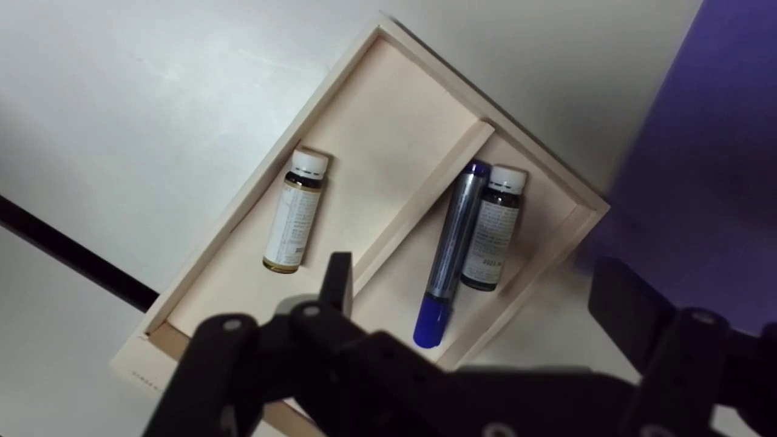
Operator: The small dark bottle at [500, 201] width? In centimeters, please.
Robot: 2.3 centimeters
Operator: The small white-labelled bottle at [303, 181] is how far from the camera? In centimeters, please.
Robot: 27.0 centimeters
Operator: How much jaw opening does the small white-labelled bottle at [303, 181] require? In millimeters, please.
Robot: 23 millimeters
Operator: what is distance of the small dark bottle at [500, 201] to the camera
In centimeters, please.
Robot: 27.1 centimeters
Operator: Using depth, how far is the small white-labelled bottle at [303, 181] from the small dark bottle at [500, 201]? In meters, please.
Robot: 0.120 meters
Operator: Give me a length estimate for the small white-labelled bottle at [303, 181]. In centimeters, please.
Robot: 7.9 centimeters
